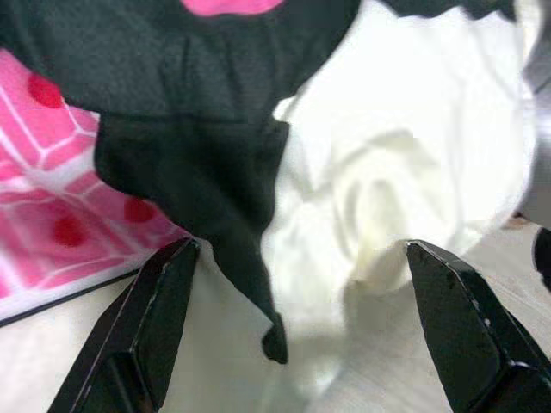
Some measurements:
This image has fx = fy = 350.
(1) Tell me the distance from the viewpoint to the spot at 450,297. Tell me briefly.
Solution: Approximately 8.5 centimetres.
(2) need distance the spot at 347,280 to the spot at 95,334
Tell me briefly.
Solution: It's about 7.0 centimetres.
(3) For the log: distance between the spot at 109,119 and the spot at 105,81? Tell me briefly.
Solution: They're about 0.8 centimetres apart.
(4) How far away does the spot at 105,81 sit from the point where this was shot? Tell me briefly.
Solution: 7.2 centimetres or so.
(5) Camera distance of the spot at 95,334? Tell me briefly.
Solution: It's 6.8 centimetres away.
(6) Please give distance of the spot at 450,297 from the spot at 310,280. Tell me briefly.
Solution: Straight line: 3.6 centimetres.
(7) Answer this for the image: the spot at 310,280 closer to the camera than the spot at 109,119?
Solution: No
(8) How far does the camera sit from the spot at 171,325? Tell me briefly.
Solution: About 8.9 centimetres.
